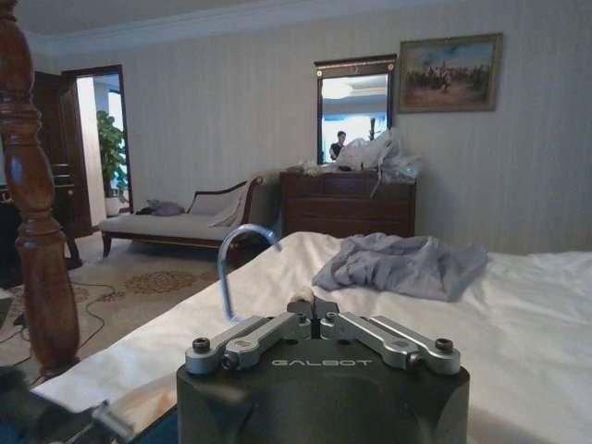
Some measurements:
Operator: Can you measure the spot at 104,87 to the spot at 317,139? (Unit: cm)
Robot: 286.3 cm.
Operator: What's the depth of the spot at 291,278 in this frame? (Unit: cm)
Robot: 114.1 cm.
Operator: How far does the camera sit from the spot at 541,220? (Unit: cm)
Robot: 307.9 cm.
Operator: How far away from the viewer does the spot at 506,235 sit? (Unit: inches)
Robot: 125.6 in.
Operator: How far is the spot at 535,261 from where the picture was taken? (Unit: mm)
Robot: 1389 mm.
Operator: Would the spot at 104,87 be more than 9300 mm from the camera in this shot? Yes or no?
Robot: No.
